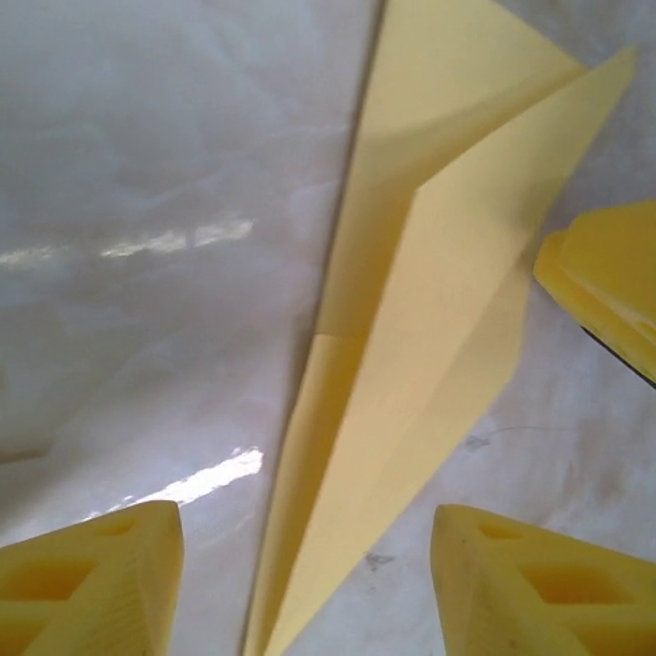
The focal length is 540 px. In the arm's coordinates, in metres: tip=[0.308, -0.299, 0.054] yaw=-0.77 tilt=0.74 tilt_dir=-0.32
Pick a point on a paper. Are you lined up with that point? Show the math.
Paper: pixel (481, 116)
Where the gripper would land if lowered straight down: (203, 462)
Error right in the picture ≈ 0.093 m
Error up in the picture ≈ 0.088 m
Picture right, in the arm's axes = (cos(yaw), sin(yaw)) = (cos(-0.77), sin(-0.77)) = (0.718, -0.696)
Picture up, in the arm's axes = (-sin(yaw), cos(yaw)) = (0.696, 0.718)
Move = error right × picture right + error up × picture up = 0.093 × (0.718, -0.696) + 0.088 × (0.696, 0.718) = (0.128, -0.002) m
Goal = tip + move = (0.308, -0.299) + (0.128, -0.002) = (0.436, -0.301) m
Length of the move = √(0.128² + (-0.002)²) = 0.128 m
Lined up (within 0.02 m)? 0.128 ≥ 0.02, so no
